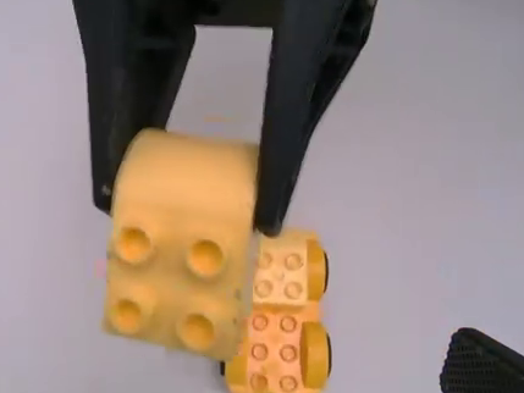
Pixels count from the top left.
Gripper-view vertical move to the studded yellow block at 181,253	up
